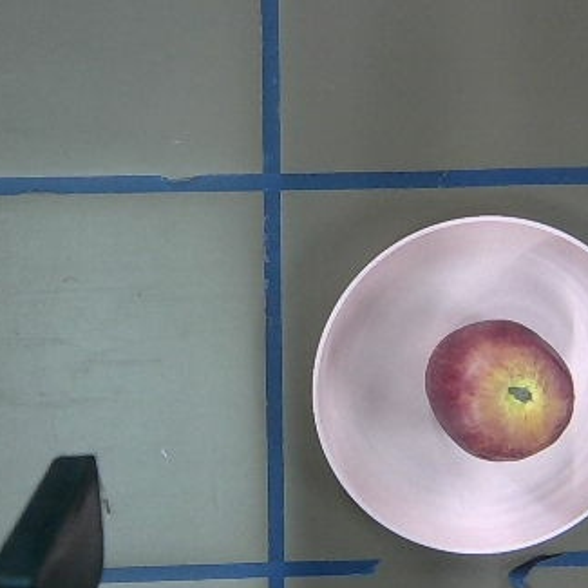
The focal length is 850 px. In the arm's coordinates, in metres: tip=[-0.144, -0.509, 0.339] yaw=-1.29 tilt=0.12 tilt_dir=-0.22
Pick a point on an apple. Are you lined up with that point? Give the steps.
Apple: pixel (500, 388)
Going straight down, the gripper lands at: (291, 279)
Gap right in the image ≈ 0.104 m
Gap up in the image ≈ -0.050 m
Image right, in the arm's axes = (cos(yaw), sin(yaw)) = (cos(-1.29), sin(-1.29)) = (0.277, -0.961)
Image up, in the arm's axes = (-sin(yaw), cos(yaw)) = (0.961, 0.277)
Move = gap right × image right + gap up × image up = 0.104 × (0.277, -0.961) + (-0.050) × (0.961, 0.277) = (-0.019, -0.114) m
Goal = tip + move = (-0.144, -0.509) + (-0.019, -0.114) = (-0.163, -0.623) m
Distance to move = √((-0.019)² + (-0.114)²) = 0.116 m
Lined up (within 0.02 m)? 0.116 ≥ 0.02, so no
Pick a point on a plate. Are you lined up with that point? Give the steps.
Plate: pixel (491, 266)
Going straight down, the gripper lands at: (291, 279)
Gap right in the image ≈ 0.116 m
Gap up in the image ≈ 0.006 m
Image right, in the arm's axes = (cos(yaw), sin(yaw)) = (cos(-1.29), sin(-1.29)) = (0.277, -0.961)
Image up, in the arm's axes = (-sin(yaw), cos(yaw)) = (0.961, 0.277)
Move = gap right × image right + gap up × image up = 0.116 × (0.277, -0.961) + 0.006 × (0.961, 0.277) = (0.038, -0.110) m
Goal = tip + move = (-0.144, -0.509) + (0.038, -0.110) = (-0.106, -0.619) m
Distance to move = √(0.038² + (-0.110)²) = 0.116 m
Lined up (within 0.02 m)? 0.116 ≥ 0.02, so no
